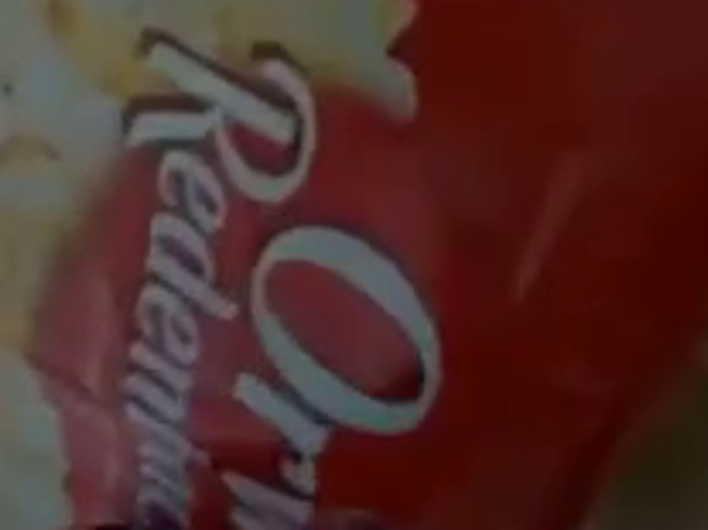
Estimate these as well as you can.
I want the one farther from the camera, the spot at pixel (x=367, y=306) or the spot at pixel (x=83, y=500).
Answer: The spot at pixel (x=83, y=500).
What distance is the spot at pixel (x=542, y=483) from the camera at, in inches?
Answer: 3.3 inches.
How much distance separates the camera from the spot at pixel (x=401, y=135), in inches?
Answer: 3.1 inches.
